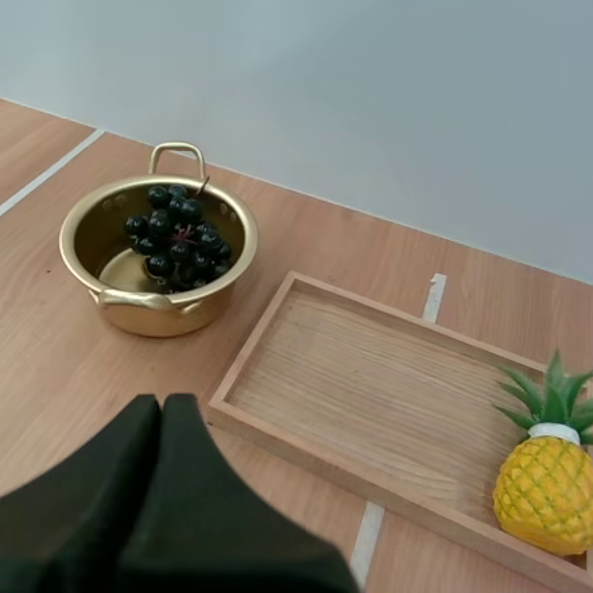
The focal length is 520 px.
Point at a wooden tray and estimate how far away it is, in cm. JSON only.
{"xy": [356, 390], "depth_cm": 41.2}
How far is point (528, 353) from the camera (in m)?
0.454
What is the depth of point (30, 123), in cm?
69.2
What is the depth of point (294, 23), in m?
0.481
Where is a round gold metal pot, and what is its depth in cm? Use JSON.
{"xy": [99, 255], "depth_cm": 49.2}
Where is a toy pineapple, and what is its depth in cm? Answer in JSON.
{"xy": [550, 491], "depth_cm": 30.3}
